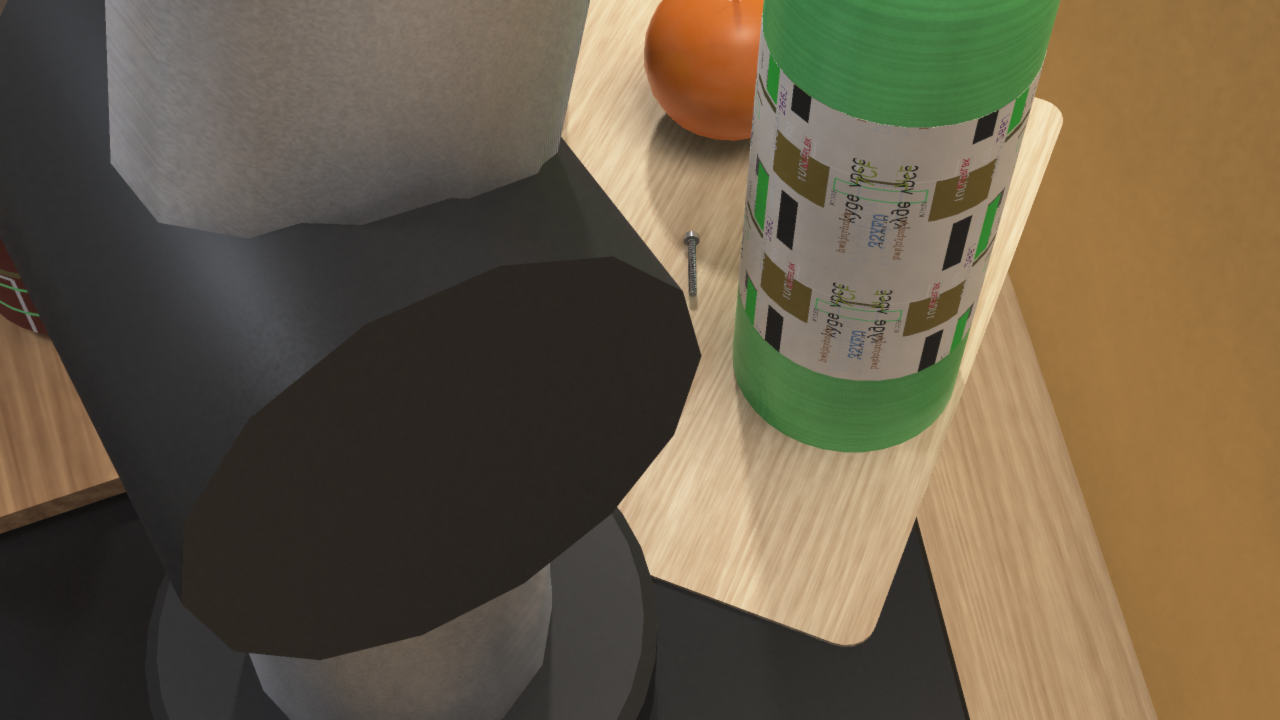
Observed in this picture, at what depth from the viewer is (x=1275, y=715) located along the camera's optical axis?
3.562 ft

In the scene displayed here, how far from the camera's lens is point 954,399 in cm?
56.2

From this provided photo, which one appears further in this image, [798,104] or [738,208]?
[738,208]

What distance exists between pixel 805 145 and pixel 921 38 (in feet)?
0.178

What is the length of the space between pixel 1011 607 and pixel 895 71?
0.999 m

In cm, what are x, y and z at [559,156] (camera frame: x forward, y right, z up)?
(32.3, -1.5, 3.9)

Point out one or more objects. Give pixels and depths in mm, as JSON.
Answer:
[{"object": "bolt", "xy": [691, 244], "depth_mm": 595}]

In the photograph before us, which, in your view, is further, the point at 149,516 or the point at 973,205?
the point at 973,205

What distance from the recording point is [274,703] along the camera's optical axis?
1.498 feet

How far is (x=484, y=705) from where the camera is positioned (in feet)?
1.452

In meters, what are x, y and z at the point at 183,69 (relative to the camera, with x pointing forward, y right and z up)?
(0.269, -0.073, 0.046)

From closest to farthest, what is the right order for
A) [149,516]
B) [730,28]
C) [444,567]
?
[149,516]
[444,567]
[730,28]

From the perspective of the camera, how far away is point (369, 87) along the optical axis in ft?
0.863

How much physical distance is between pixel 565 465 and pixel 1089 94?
3.470 ft

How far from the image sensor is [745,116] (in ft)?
1.965

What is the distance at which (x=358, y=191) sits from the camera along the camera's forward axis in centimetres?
27.9

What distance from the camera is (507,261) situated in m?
0.281

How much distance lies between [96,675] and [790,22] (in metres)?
0.278
